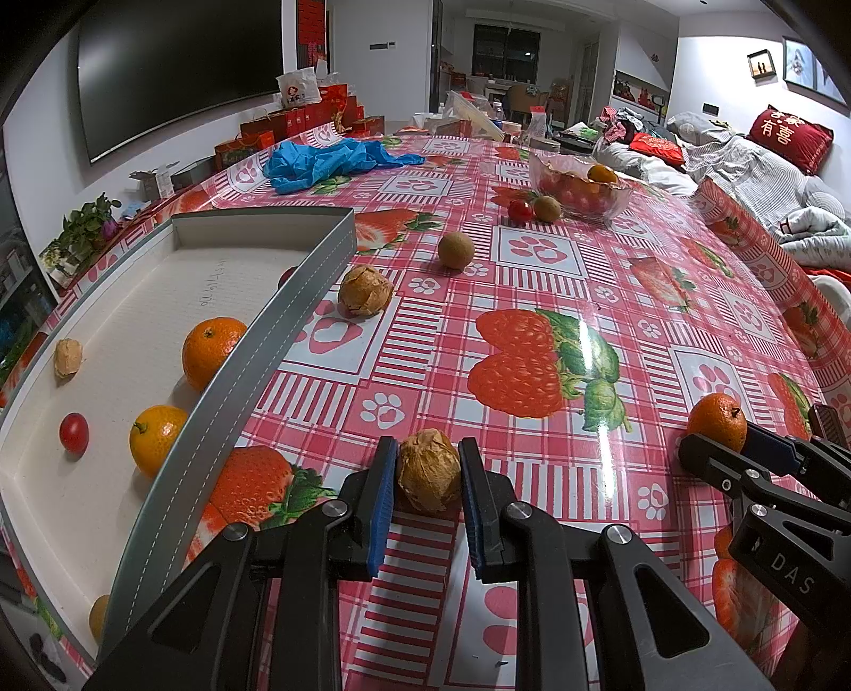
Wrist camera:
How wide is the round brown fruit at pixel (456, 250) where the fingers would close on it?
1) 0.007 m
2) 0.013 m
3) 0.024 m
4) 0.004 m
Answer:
3
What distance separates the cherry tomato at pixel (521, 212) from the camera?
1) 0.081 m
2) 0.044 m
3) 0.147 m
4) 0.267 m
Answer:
4
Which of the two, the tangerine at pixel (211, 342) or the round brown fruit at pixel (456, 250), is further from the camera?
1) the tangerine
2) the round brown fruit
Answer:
2
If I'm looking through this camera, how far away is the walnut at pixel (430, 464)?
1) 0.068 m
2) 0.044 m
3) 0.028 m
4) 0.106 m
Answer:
4
